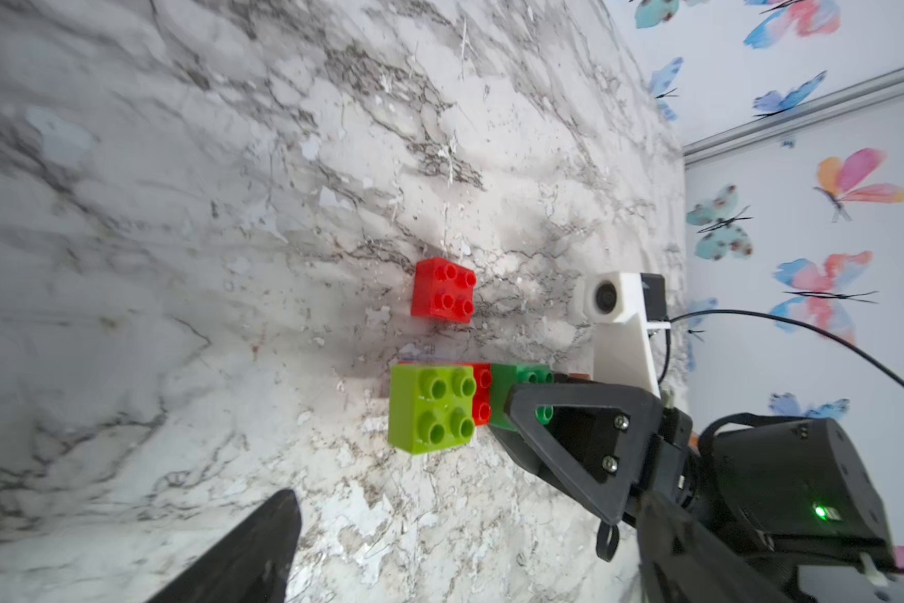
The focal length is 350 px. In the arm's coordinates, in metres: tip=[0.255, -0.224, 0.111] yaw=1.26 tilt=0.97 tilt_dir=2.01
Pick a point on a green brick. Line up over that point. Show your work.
Green brick: pixel (432, 393)
Where the gripper would land: (309, 441)
Offset right in the picture ≈ 0.025 m
Offset up in the picture ≈ 0.024 m
Picture right, in the arm's axes = (cos(yaw), sin(yaw)) = (cos(1.26), sin(1.26)) = (0.306, 0.952)
Picture up, in the arm's axes = (-sin(yaw), cos(yaw)) = (-0.952, 0.306)
Move = offset right · picture right + offset up · picture up = 0.025 · (0.306, 0.952) + 0.024 · (-0.952, 0.306) = (-0.015, 0.031) m
Goal = tip + move = (0.255, -0.224) + (-0.015, 0.031) = (0.240, -0.193) m
Distance to move = √((-0.015)² + 0.031²) = 0.034 m
Lined up already (within 0.02 m)? 0.034 ≥ 0.02, so no
